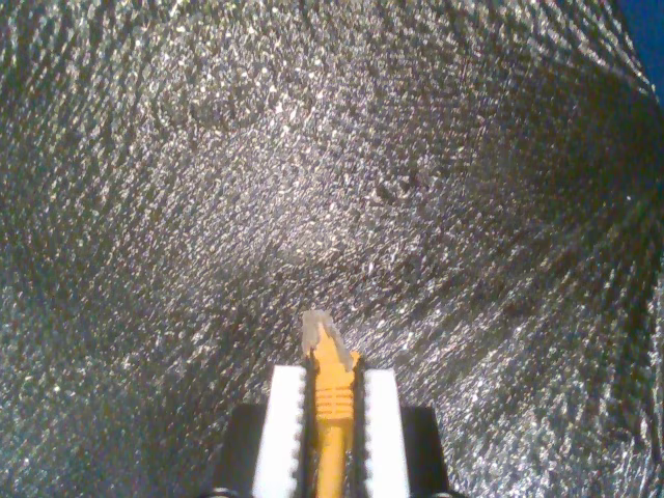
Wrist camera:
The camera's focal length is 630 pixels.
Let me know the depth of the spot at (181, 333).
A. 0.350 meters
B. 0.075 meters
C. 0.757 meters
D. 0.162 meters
A

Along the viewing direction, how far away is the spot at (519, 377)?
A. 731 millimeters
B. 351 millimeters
B

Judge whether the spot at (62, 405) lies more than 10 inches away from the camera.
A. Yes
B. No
A

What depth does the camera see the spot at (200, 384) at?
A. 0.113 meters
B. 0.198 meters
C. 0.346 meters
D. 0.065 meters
C

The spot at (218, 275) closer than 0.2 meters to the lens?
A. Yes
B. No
B

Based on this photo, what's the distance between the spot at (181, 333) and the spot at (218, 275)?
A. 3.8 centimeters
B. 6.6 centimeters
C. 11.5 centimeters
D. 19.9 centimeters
A

